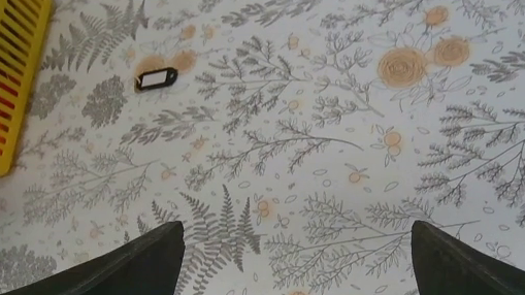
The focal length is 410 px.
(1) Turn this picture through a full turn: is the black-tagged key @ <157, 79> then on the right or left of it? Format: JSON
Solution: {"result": "left"}
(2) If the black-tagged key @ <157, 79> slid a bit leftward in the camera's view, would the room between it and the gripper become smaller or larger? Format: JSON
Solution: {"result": "larger"}
